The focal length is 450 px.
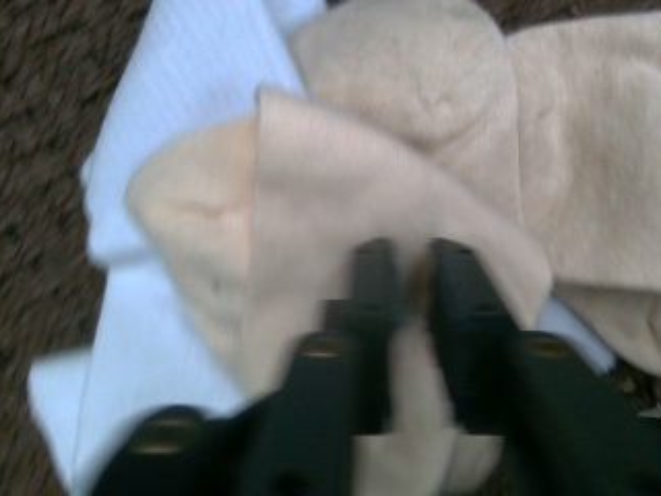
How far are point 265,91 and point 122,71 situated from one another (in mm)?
83

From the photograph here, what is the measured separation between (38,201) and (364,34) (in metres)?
0.112

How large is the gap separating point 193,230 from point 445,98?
7.5 centimetres

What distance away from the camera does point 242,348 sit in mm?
96

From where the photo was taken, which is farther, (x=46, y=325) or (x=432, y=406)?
(x=46, y=325)

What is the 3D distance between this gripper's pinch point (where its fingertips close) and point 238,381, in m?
0.057

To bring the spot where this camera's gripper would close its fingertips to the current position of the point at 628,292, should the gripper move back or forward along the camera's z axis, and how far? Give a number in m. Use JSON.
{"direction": "forward", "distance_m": 0.022}

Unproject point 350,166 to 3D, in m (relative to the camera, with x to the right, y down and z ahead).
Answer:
(0.004, -0.016, 0.089)

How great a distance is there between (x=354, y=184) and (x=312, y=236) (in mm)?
13

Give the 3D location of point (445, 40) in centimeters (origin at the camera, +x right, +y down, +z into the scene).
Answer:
(3.1, -5.7, 12.0)

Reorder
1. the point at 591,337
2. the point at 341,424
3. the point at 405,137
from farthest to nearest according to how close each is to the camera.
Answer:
1. the point at 591,337
2. the point at 405,137
3. the point at 341,424

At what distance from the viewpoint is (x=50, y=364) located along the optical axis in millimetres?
136

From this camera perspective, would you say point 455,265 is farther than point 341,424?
Yes

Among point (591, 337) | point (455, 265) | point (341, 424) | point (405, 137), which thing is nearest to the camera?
point (341, 424)

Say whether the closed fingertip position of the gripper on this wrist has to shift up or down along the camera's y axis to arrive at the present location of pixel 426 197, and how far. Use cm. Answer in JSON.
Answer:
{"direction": "up", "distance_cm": 1.8}

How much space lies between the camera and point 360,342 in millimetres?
72

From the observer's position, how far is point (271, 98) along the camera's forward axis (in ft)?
0.288

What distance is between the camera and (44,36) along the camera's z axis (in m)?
0.146

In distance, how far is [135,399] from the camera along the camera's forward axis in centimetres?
13.5

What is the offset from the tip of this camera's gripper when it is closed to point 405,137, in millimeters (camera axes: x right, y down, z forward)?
(2, -38, 9)

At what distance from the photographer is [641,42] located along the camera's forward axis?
0.123 m

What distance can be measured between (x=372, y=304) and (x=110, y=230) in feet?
0.290

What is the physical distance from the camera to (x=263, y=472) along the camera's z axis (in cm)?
4.9

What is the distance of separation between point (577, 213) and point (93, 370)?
15.0 centimetres

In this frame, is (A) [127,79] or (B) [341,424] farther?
(A) [127,79]

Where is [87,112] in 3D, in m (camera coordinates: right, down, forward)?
(-0.076, -0.043, 0.147)

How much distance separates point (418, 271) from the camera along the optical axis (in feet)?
0.311
